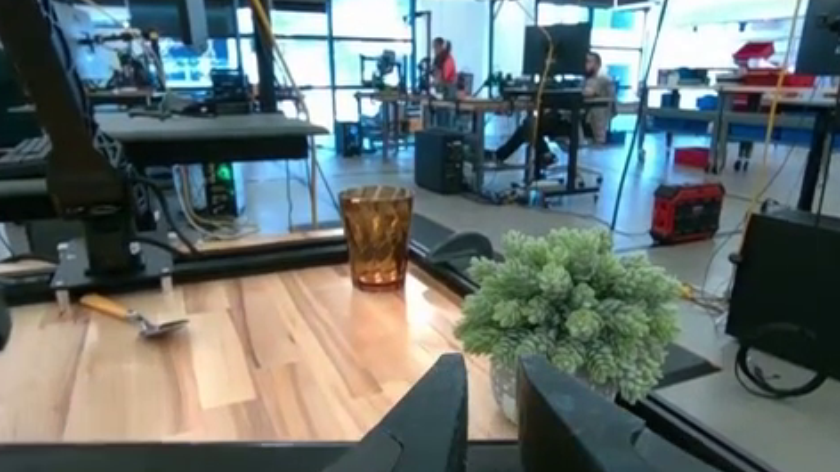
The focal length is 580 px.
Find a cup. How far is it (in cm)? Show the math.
Location: (376, 234)
Endpoints: (376, 186), (376, 289)
Span in pixels = 289 - 186 = 103 px
Physical span ≈ 12.5 cm
Depth = focal length · physical span / span in pixels = 580 · 12.5 / 103 = 70.4 cm
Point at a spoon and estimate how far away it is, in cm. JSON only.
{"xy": [136, 316], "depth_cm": 60.4}
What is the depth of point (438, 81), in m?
5.263
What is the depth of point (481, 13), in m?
5.406
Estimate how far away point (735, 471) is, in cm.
36.5
